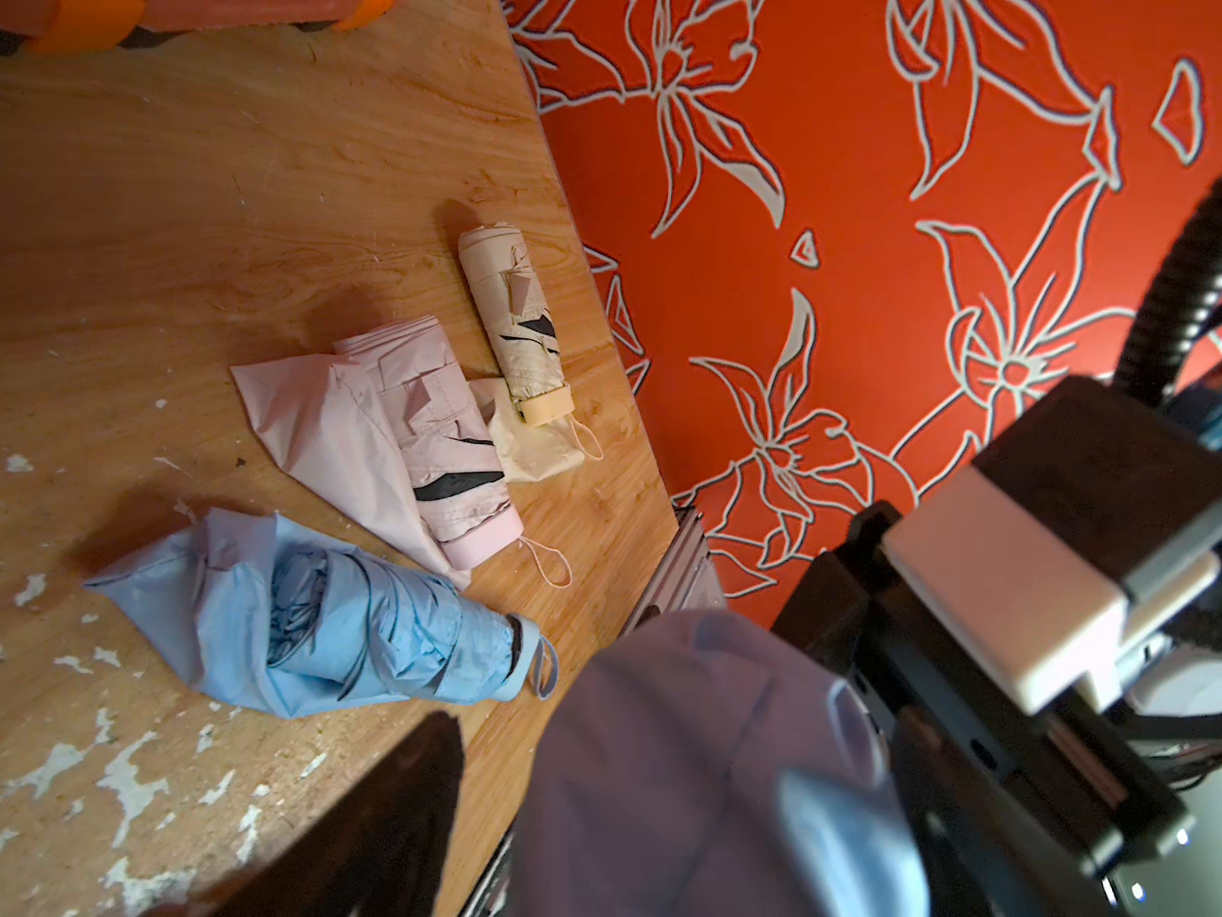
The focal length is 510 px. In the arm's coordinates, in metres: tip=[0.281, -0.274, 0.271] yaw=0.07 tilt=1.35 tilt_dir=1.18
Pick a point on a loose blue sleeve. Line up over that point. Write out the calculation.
Loose blue sleeve: pixel (172, 587)
Spot straight below the gripper: (66, 774)
Gap right in the image ≈ -0.008 m, ignoring height (the point only appears right of the landing spot because of the viewpoint)
Gap up in the image ≈ 0.060 m
Image right, in the arm's axes = (cos(yaw), sin(yaw)) = (cos(0.07), sin(0.07)) = (0.998, 0.070)
Image up, in the arm's axes = (-sin(yaw), cos(yaw)) = (-0.070, 0.998)
Move = gap right × image right + gap up × image up = -0.008 × (0.998, 0.070) + 0.060 × (-0.070, 0.998) = (-0.012, 0.059) m
New position = tip + move = (0.281, -0.274) + (-0.012, 0.059) = (0.269, -0.215) m
Distance to move = √((-0.012)² + 0.059²) = 0.060 m
Already lined up (within 0.02 m)? 0.060 ≥ 0.02, so no
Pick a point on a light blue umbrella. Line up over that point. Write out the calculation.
Light blue umbrella: pixel (360, 628)
Spot straight below the gripper: (66, 774)
Gap right in the image ≈ 0.062 m
Gap up in the image ≈ 0.059 m
Image right, in the arm's axes = (cos(yaw), sin(yaw)) = (cos(0.07), sin(0.07)) = (0.998, 0.070)
Image up, in the arm's axes = (-sin(yaw), cos(yaw)) = (-0.070, 0.998)
Move = gap right × image right + gap up × image up = 0.062 × (0.998, 0.070) + 0.059 × (-0.070, 0.998) = (0.058, 0.063) m
New position = tip + move = (0.281, -0.274) + (0.058, 0.063) = (0.339, -0.211) m
Distance to move = √(0.058² + 0.063²) = 0.086 m
Already lined up (within 0.02 m)? 0.086 ≥ 0.02, so no
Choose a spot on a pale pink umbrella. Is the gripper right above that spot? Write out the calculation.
Pale pink umbrella: pixel (448, 461)
Spot straight below the gripper: (66, 774)
Gap right in the image ≈ 0.091 m
Gap up in the image ≈ 0.166 m
Image right, in the arm's axes = (cos(yaw), sin(yaw)) = (cos(0.07), sin(0.07)) = (0.998, 0.070)
Image up, in the arm's axes = (-sin(yaw), cos(yaw)) = (-0.070, 0.998)
Move = gap right × image right + gap up × image up = 0.091 × (0.998, 0.070) + 0.166 × (-0.070, 0.998) = (0.079, 0.172) m
New position = tip + move = (0.281, -0.274) + (0.079, 0.172) = (0.360, -0.102) m
Distance to move = √(0.079² + 0.172²) = 0.189 m
Lined up (within 0.02 m)? 0.189 ≥ 0.02, so no
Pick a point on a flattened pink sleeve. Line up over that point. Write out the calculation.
Flattened pink sleeve: pixel (314, 419)
Spot straight below the gripper: (66, 774)
Gap right in the image ≈ 0.011 m
Gap up in the image ≈ 0.148 m
Image right, in the arm's axes = (cos(yaw), sin(yaw)) = (cos(0.07), sin(0.07)) = (0.998, 0.070)
Image up, in the arm's axes = (-sin(yaw), cos(yaw)) = (-0.070, 0.998)
Move = gap right × image right + gap up × image up = 0.011 × (0.998, 0.070) + 0.148 × (-0.070, 0.998) = (0.001, 0.148) m
New position = tip + move = (0.281, -0.274) + (0.001, 0.148) = (0.282, -0.126) m
Distance to move = √(0.001² + 0.148²) = 0.148 m
Already lined up (within 0.02 m)? 0.148 ≥ 0.02, so no
